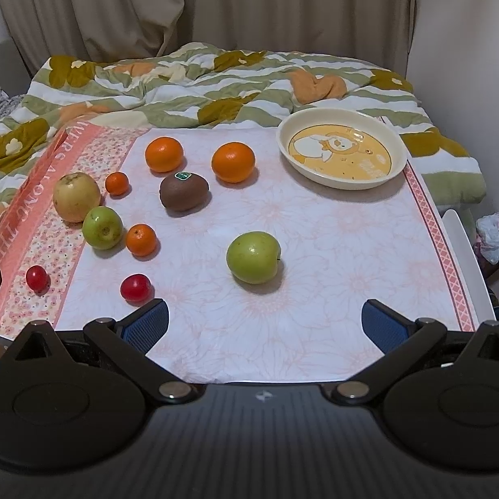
Prompt: Find the true width of the kiwi at column 182, row 191. Give it in inches. Just the number.
Response: 2.5

Prompt: In this picture, how far from the camera is the kiwi at column 182, row 191? Give it in inches. Just the number.
Response: 14.4

Prompt: How far does the kiwi at column 182, row 191 sit from the cream plate at column 341, row 149? Give it in inches. Just the number.
Response: 10.0

